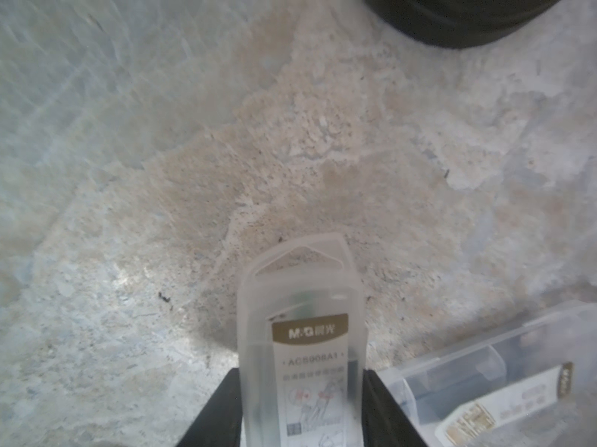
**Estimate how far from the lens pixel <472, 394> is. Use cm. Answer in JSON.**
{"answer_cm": 11}

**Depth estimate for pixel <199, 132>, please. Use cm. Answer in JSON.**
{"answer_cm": 8}

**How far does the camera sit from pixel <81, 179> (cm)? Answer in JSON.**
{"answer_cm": 8}

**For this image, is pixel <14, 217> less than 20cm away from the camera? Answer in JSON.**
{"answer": true}

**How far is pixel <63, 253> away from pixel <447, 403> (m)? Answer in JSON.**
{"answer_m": 0.16}

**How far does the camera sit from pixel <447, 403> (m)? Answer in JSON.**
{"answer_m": 0.11}

